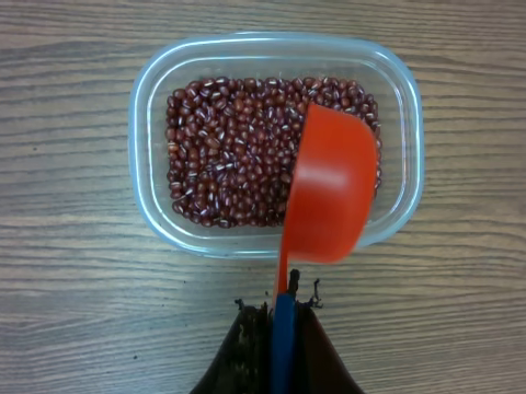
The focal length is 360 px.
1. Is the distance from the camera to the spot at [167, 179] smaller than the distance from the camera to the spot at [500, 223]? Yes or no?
Yes
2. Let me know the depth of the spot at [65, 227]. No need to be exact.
0.25 m
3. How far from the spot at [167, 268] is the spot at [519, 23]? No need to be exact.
0.34 m
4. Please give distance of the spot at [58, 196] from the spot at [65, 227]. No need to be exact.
0.02 m
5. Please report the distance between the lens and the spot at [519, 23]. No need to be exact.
0.28 m
